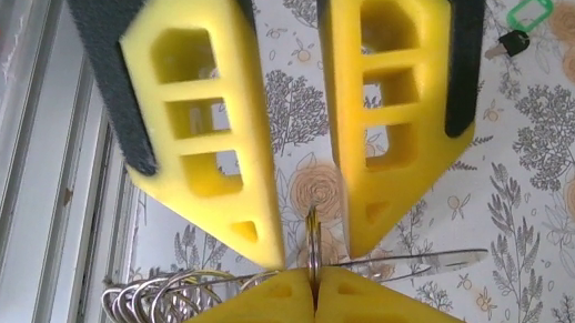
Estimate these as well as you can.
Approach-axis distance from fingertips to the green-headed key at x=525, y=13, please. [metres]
about 0.280m

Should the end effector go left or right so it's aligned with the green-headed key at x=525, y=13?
right

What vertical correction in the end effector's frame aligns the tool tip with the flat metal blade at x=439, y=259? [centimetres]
12.3cm down

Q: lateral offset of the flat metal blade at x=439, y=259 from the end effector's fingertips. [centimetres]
8.3cm right

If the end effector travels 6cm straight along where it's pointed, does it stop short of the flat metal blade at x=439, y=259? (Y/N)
Y

